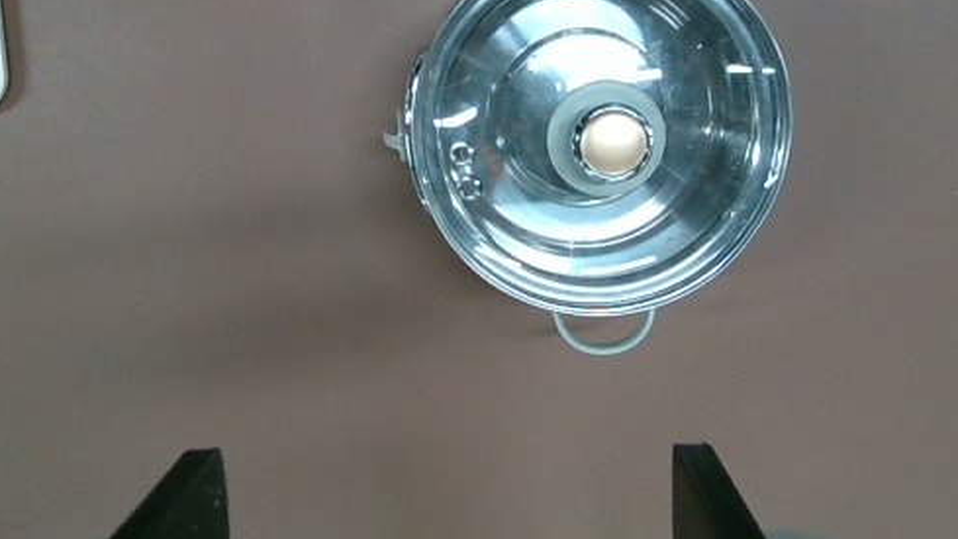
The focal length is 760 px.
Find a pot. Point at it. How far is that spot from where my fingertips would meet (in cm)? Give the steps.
Where the fingertips would meet: at (450, 459), depth ≈ 16.4 cm
Pot: at (524, 132), depth ≈ 53.7 cm
Forward = object depth - fingertip depth = 53.7 - 16.4 = 37.3 cm
Right of the fingertips ≈ 2.7 cm
Down from the fingertips ≈ -9.6 cm
Distance = sqrt(forward^2 + right^2 + down^2) = sqrt(37.3^2 + 2.7^2 + (-9.6)^2) = 38.6 cm
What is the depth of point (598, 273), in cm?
53.0
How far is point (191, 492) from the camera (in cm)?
13.1
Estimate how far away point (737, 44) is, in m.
0.493
